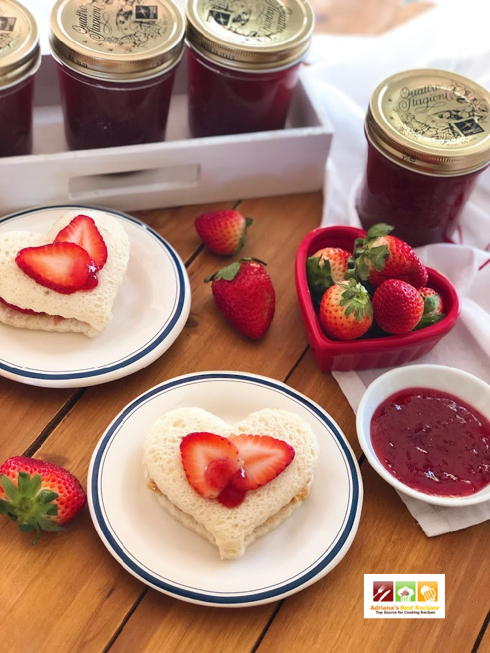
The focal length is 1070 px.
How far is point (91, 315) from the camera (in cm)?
65.9
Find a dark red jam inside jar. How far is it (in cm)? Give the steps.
Location: (113, 110)
Opposite edges: (63, 110), (168, 111)
Apparent size = √((168 − 63)² + (111 − 110)²) = 105 px
Real size ≈ 7.0 cm
Depth = focal length × real size ÷ apparent size = 1070 × 7.0 ÷ 105 = 71.3 cm
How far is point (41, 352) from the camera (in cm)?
65.6
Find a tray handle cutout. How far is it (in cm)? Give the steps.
Location: (132, 182)
Opposite edges: (68, 190), (200, 174)
Apparent size = √((200 − 68)² + (190 − 174)²) = 133 px
Real size ≈ 9.5 cm
Depth = focal length × real size ÷ apparent size = 1070 × 9.5 ÷ 133 = 76.4 cm
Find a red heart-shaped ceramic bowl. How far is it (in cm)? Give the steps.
Location: (374, 345)
Opposite edges: (296, 273), (426, 351)
Apparent size = √((426 − 296)² + (351 − 273)²) = 152 px
Real size ≈ 9.7 cm
Depth = focal length × real size ÷ apparent size = 1070 × 9.7 ÷ 152 = 68.3 cm
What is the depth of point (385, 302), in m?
0.653
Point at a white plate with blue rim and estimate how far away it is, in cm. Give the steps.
Location: (187, 548)
Opposite edges: (89, 479), (357, 520)
Apparent size = √((357 − 89)² + (520 − 479)²) = 271 px
Real size ≈ 15.5 cm
Depth = focal length × real size ÷ apparent size = 1070 × 15.5 ÷ 271 = 61.2 cm
